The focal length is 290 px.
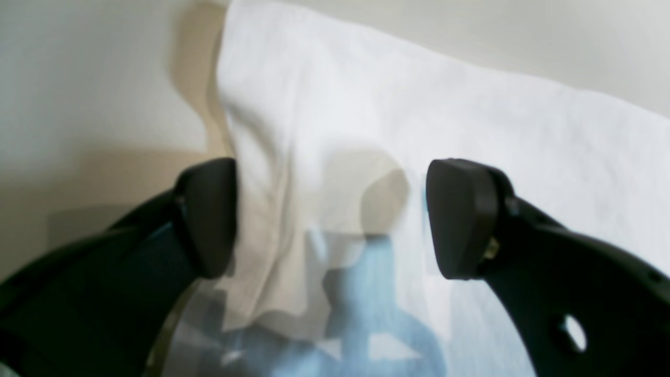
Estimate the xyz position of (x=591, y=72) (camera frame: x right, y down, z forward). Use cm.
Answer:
(12.2, -5.8, 13.6)

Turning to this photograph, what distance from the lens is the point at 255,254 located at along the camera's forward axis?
98 millimetres

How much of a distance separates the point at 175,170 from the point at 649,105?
0.737 feet

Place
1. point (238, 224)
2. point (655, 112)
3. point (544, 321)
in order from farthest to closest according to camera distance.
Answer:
point (655, 112) → point (238, 224) → point (544, 321)

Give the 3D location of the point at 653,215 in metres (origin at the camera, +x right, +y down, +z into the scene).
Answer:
(0.153, 0.012, 0.136)

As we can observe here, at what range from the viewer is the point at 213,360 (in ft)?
0.358

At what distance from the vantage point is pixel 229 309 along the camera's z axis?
4.25 inches

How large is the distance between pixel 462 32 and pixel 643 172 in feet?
0.369

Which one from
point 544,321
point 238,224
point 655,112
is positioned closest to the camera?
point 544,321

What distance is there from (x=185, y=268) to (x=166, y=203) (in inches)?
0.73

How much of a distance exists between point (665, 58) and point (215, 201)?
0.224 meters

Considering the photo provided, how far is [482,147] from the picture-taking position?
129 millimetres

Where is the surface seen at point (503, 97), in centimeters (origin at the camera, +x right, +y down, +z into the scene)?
(7.5, -4.3, 13.0)

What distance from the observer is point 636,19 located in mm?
141

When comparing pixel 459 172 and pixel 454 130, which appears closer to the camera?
pixel 459 172

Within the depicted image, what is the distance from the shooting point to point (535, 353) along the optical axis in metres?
0.066

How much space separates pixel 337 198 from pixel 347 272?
31 millimetres

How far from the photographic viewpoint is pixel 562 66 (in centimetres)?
13.4

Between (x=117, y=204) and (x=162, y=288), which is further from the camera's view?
(x=117, y=204)

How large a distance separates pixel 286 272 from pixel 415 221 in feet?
0.175

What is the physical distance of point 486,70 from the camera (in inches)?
5.10

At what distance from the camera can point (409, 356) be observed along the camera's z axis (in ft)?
0.389

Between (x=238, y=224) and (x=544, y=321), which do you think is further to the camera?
(x=238, y=224)
